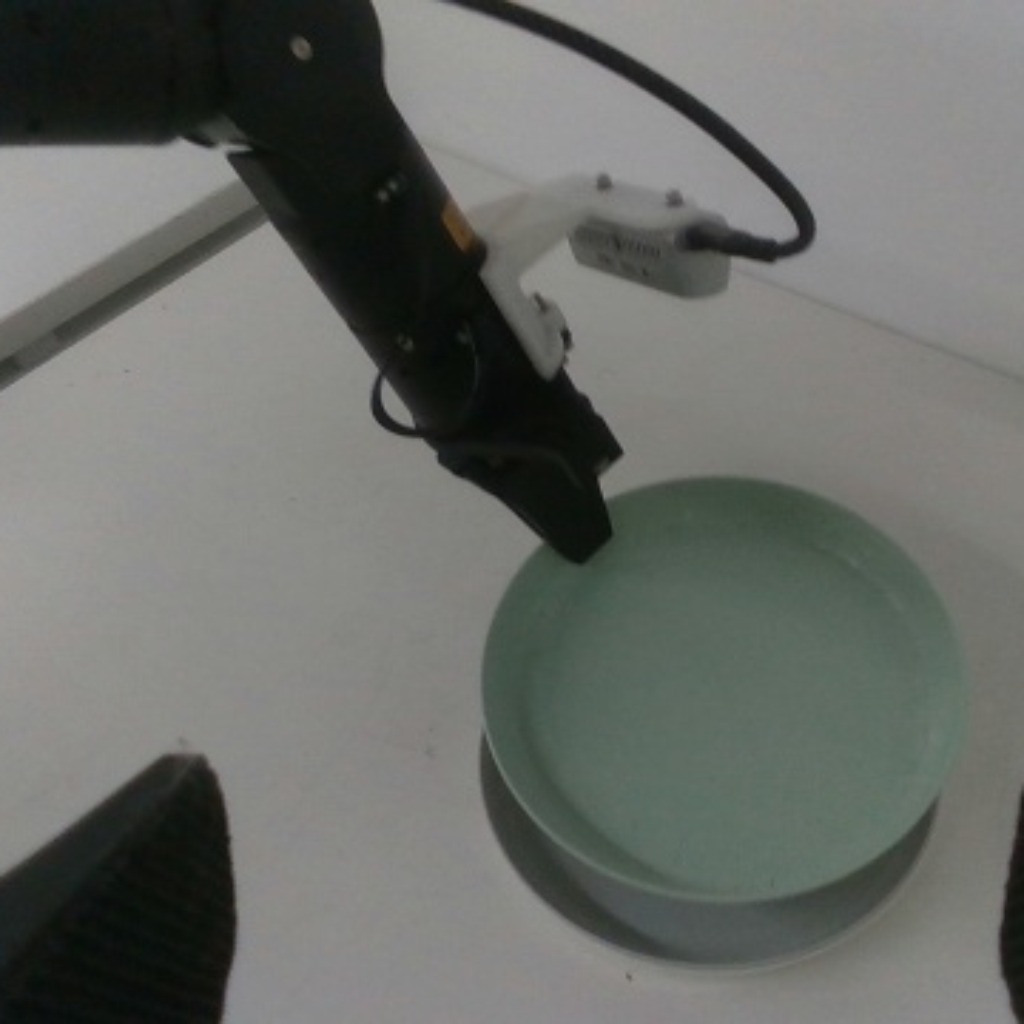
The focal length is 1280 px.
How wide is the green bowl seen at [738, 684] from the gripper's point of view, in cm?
18.1 centimeters.
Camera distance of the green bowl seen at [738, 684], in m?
0.510 meters.
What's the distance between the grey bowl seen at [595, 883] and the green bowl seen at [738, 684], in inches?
3.8 inches.
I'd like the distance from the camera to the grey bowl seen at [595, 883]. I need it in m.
0.499 meters.
